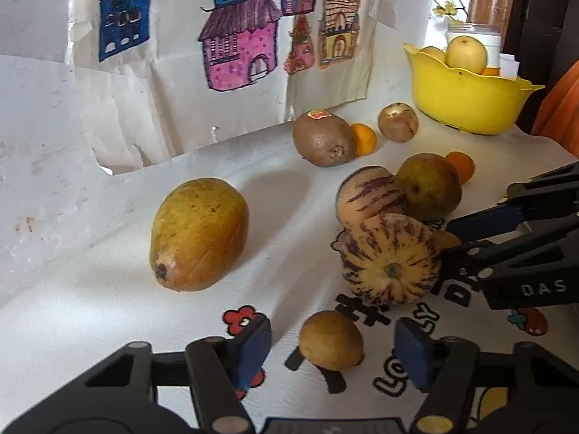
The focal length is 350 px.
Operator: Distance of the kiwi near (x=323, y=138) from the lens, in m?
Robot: Estimated at 0.292 meters.
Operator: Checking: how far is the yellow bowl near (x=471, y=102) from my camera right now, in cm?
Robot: About 40.9 centimeters.
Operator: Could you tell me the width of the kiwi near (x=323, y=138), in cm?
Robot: 5.4 centimeters, roughly.
